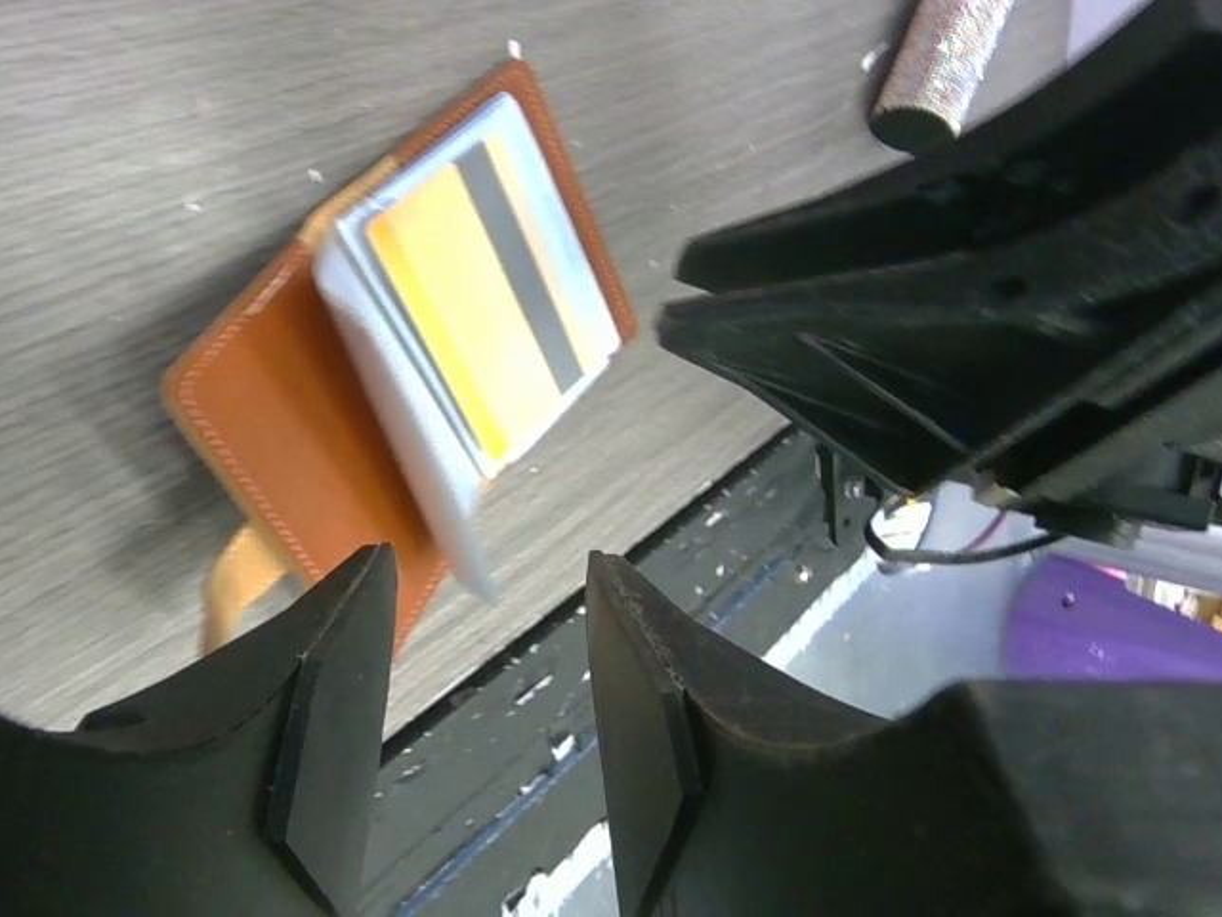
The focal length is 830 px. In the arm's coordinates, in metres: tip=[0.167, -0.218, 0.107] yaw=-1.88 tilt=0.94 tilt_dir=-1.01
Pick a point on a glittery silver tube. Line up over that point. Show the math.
Glittery silver tube: at (921, 109)
Going straight down, the gripper lands at: (293, 489)
Offset right in the image ≈ 0.320 m
Offset up in the image ≈ 0.131 m
Image right, in the arm's axes = (cos(yaw), sin(yaw)) = (cos(-1.88), sin(-1.88)) = (-0.304, -0.953)
Image up, in the arm's axes = (-sin(yaw), cos(yaw)) = (0.953, -0.304)
Move = offset right * image right + offset up * image up = 0.320 * (-0.304, -0.953) + 0.131 * (0.953, -0.304) = (0.028, -0.345) m
Target = tip + move = (0.167, -0.218) + (0.028, -0.345) = (0.195, -0.563) m
Length of the move = sqrt(0.028^2 + (-0.345)^2) = 0.346 m
Lined up already (within 0.02 m)? 0.346 >= 0.02, so no
